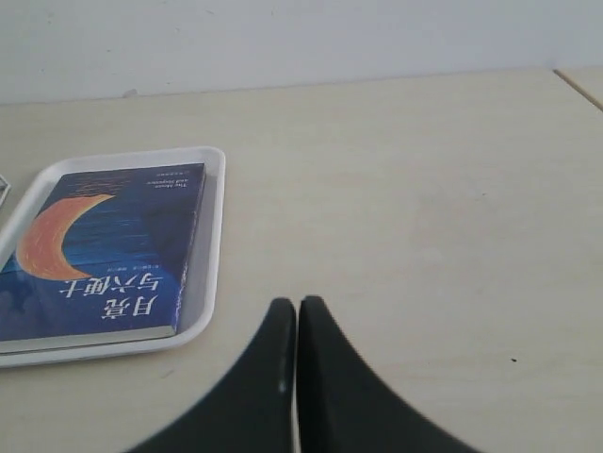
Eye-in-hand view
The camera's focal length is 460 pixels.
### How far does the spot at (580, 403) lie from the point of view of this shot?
It's 26.8 cm away.

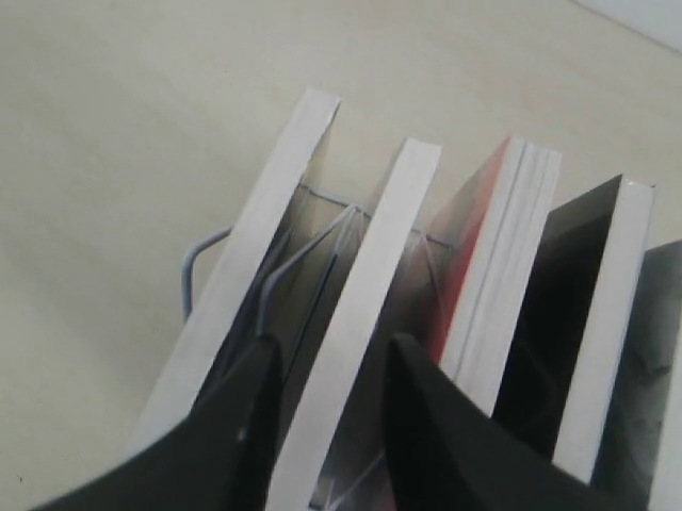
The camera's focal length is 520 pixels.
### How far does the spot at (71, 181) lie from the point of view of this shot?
It's 37.4 cm away.

